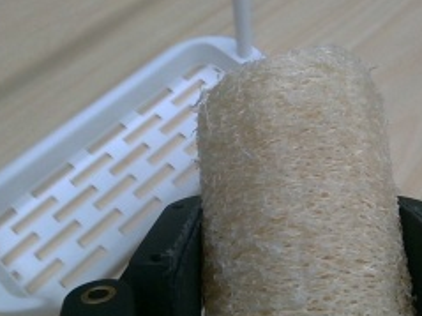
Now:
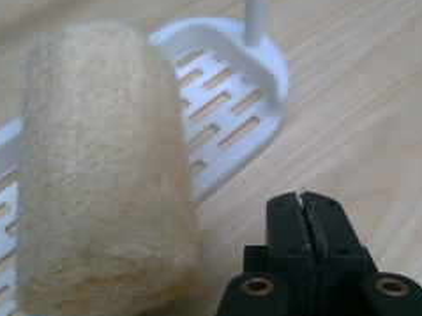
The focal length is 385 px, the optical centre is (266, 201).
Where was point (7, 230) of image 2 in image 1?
[56, 217]
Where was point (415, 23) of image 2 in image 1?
[388, 26]
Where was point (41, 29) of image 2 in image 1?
[72, 58]
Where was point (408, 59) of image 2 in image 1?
[382, 57]
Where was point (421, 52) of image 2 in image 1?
[393, 50]
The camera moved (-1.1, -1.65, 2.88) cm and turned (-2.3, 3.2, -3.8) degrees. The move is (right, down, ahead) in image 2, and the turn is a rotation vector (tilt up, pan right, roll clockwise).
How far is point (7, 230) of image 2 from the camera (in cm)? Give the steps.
Match in image 1: (56, 217)
Lens distortion: small
With the camera's turn undone = (56, 217) rotated by (2.3, -3.2, 3.8) degrees = (27, 187)
Shift in y = 187 - 230 = -43 px
Pixels from centre = 187 - 201 = -14 px
Depth = (focal length * move down - pixels from centre * move ahead) / shift = (385 * (-1.65) - (-14) * 2.88) / (-43) = (-635.25 - (-40.32)) / (-43) = -594.93 / (-43) = 13.8 cm
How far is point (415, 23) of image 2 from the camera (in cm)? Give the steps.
Match in image 1: (388, 26)
Lens distortion: small
With the camera's turn undone = (388, 26) rotated by (2.3, -3.2, 3.8) degrees = (379, 18)
Shift in x = 379 - 415 = -36 px
Pixels from centre = 379 - 266 = 113 px
Depth = (focal length * move right - pixels from centre * move ahead) / shift = (385 * (-1.1) - 113 * 2.88) / (-36) = (-423.5 - 325.44) / (-36) = -748.94 / (-36) = 20.8 cm
